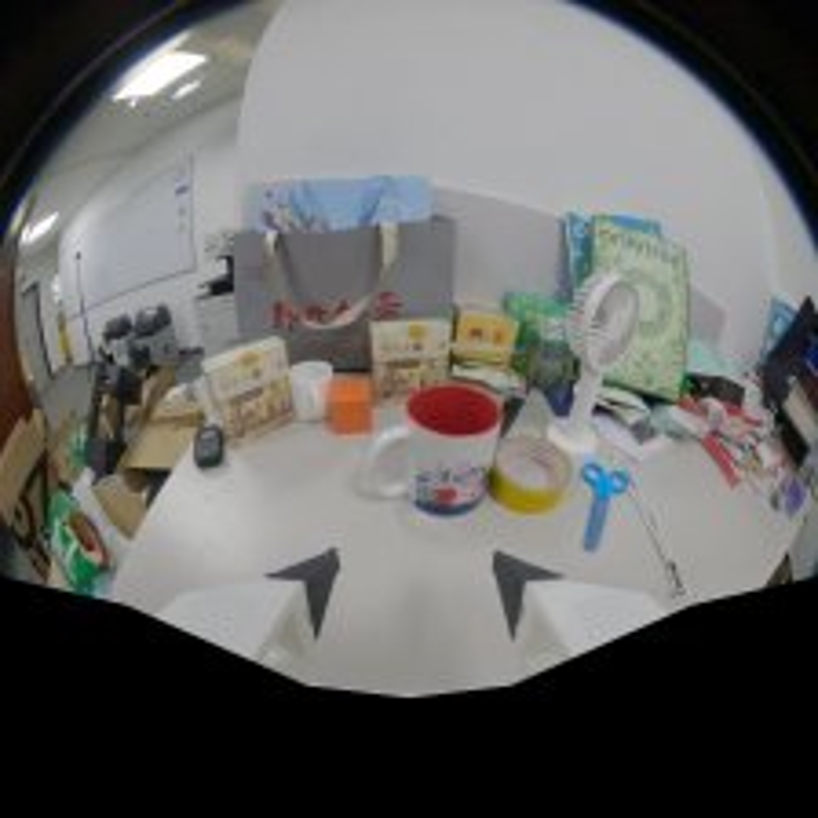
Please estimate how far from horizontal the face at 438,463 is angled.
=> 90°
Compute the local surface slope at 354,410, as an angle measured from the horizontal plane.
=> 85°
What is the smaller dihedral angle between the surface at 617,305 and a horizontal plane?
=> 88°
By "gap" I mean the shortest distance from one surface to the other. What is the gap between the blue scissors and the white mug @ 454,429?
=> 4.1 inches
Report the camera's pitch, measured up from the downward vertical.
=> 57°
